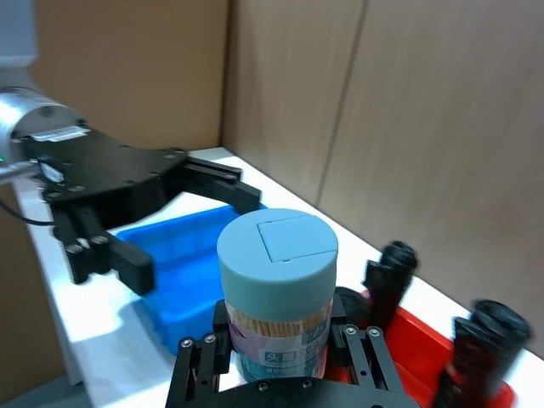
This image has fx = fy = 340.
I'm about to grab the grey-blue lid at x=276, y=252. How wide is it in centimetres? No need to be exact. Format: JSON
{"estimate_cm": 4}

Depth of the blue box at x=180, y=244 from the viewer in centimetres? No need to be exact. Format: JSON
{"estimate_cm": 51}

